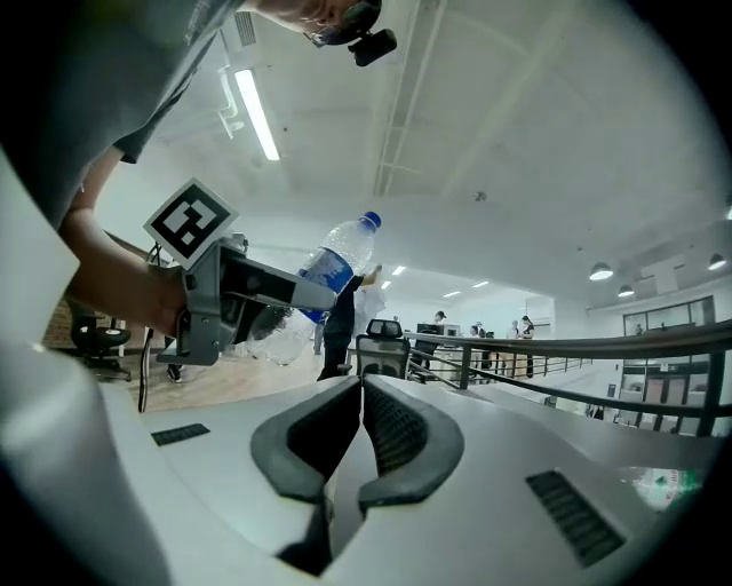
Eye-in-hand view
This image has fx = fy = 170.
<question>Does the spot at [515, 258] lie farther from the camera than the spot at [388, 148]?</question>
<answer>Yes.</answer>
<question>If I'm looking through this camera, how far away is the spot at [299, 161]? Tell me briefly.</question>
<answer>Maybe 2.39 metres.</answer>
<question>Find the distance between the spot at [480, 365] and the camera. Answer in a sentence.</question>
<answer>The spot at [480, 365] sits about 2.97 metres away.</answer>
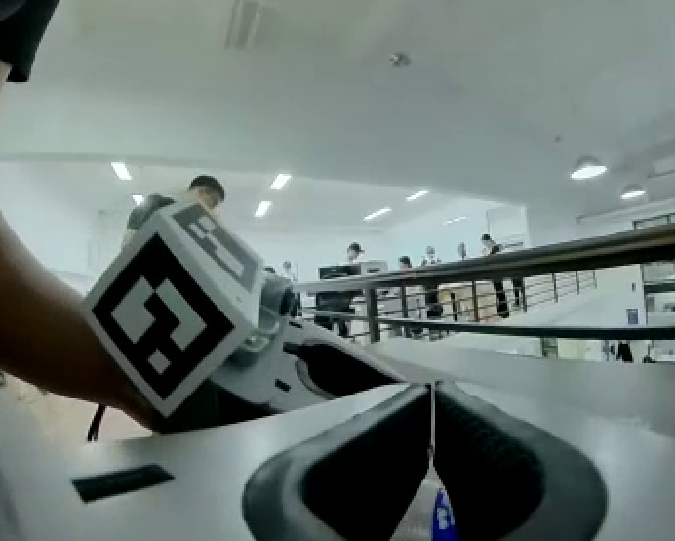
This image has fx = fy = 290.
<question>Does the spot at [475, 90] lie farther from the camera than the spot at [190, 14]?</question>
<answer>Yes.</answer>
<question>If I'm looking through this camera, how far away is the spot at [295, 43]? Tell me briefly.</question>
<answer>Maybe 2.75 metres.</answer>
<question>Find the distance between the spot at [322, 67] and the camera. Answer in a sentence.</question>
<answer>The spot at [322, 67] sits about 3.04 metres away.</answer>
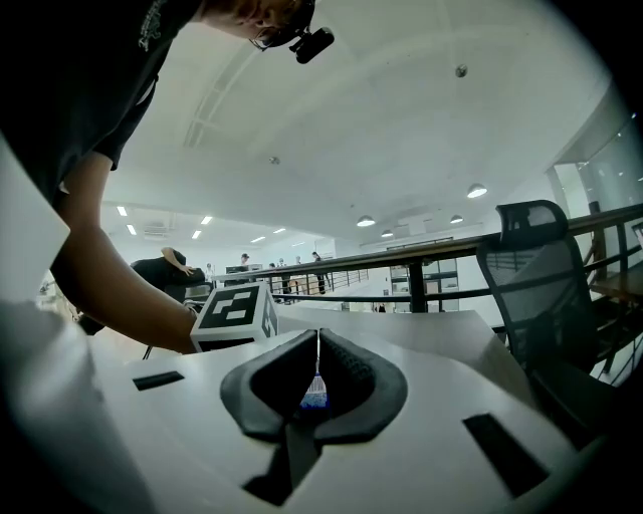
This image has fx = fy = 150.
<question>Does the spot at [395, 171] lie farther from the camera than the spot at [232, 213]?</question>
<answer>Yes.</answer>
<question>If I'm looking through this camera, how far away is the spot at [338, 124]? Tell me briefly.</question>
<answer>Maybe 2.38 metres.</answer>
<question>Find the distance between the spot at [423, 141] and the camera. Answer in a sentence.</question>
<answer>The spot at [423, 141] sits about 2.56 metres away.</answer>
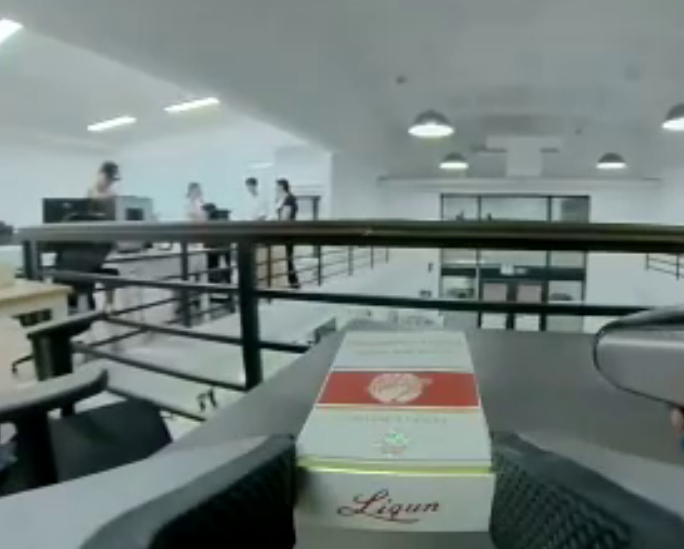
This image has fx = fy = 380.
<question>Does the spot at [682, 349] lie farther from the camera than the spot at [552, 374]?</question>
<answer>No.</answer>
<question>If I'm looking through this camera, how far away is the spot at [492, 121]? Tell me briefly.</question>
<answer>Maybe 6.09 metres.</answer>
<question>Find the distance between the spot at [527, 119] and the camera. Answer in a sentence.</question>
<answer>The spot at [527, 119] sits about 5.82 metres away.</answer>
